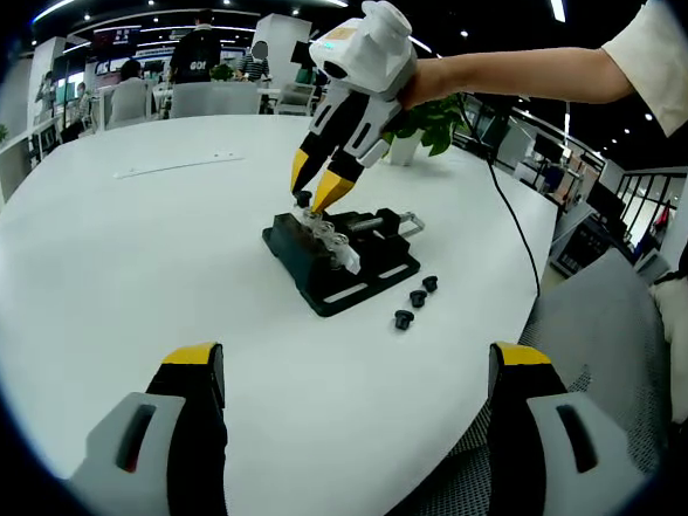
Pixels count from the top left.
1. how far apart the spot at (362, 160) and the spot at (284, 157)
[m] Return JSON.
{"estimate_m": 0.384}
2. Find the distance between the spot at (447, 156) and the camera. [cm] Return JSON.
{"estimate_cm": 110.6}
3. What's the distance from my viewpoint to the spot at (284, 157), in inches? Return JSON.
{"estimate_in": 20.8}
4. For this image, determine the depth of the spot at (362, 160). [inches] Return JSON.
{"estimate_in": 8.2}
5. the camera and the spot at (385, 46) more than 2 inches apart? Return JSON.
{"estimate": true}
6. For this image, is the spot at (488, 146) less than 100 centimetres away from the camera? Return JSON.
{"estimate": false}
